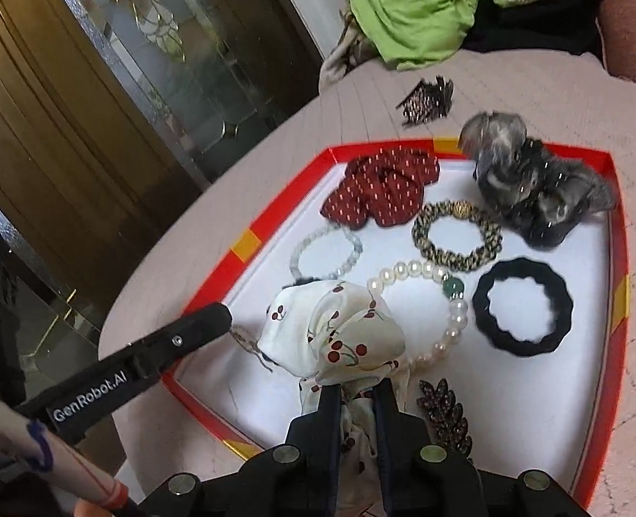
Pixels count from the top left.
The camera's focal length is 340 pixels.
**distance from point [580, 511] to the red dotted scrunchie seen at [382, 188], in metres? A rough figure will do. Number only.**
0.21

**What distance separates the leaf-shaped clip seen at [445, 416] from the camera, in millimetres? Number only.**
124

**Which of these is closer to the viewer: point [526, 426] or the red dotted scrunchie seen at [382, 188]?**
point [526, 426]

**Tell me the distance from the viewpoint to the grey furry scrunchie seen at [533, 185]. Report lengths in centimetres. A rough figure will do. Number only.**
15

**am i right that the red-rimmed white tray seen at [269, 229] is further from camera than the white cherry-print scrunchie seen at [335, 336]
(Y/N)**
Y.

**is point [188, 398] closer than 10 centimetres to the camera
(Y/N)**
N.

